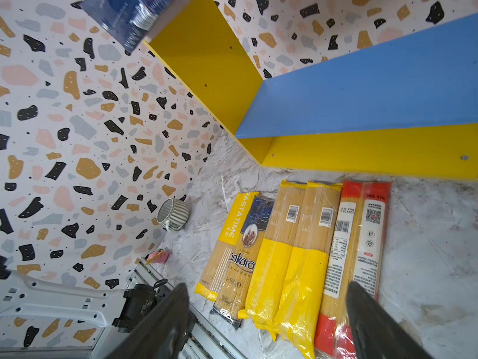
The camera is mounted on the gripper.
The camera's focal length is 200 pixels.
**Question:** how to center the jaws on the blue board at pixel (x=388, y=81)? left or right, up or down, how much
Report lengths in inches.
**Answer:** 8.3 inches right, 2.8 inches up

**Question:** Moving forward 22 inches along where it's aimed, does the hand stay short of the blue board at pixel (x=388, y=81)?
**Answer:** No

